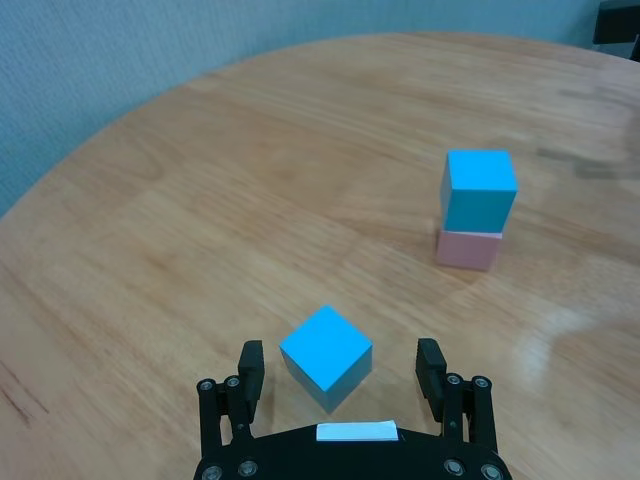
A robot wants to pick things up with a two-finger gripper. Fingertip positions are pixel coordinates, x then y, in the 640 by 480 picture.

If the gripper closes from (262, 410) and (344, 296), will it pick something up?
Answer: Yes

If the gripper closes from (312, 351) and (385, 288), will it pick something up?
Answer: No

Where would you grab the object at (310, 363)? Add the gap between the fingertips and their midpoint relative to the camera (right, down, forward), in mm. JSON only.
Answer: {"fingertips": [[288, 405], [365, 329]], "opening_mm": 53, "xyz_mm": [7, 59, 191]}

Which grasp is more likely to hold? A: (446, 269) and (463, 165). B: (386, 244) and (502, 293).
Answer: A

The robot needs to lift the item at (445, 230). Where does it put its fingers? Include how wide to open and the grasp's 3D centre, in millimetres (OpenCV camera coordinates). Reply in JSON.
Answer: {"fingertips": [[419, 211], [520, 217]], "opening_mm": 53, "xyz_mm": [84, -16, 214]}

